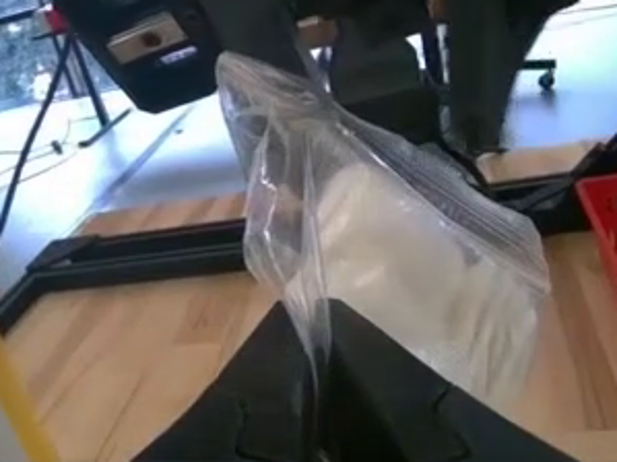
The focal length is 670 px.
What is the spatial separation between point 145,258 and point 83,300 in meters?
0.071

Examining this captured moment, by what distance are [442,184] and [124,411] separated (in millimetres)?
378

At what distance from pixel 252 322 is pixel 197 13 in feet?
1.241

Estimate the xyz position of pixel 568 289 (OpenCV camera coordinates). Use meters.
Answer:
(0.181, 0.041, 0.484)

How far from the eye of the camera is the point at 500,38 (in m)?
0.136

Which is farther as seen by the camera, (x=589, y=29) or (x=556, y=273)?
(x=589, y=29)

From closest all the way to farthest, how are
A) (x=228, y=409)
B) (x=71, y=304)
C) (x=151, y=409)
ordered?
(x=228, y=409), (x=151, y=409), (x=71, y=304)

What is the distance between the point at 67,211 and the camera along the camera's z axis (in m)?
3.265

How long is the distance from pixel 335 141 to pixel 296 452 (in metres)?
0.086

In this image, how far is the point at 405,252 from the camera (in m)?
0.134

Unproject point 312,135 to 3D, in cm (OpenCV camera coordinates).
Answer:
(0.1, -2.0, 13.8)

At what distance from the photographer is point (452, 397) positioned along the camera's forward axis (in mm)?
73

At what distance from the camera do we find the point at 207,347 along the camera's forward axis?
1.691ft

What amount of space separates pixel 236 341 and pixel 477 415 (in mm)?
457

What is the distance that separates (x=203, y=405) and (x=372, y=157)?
0.081 metres

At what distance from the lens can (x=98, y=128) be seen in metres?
4.381

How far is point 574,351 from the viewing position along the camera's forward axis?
16.76 inches

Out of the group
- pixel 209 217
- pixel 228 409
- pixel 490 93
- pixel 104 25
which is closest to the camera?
pixel 228 409

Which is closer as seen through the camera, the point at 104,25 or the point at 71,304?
the point at 104,25

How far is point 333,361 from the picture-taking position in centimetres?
8.7

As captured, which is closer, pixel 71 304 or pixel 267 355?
pixel 267 355

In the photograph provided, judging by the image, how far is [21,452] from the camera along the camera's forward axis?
0.920 feet

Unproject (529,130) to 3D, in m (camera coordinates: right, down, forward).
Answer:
(0.928, -0.426, 2.899)
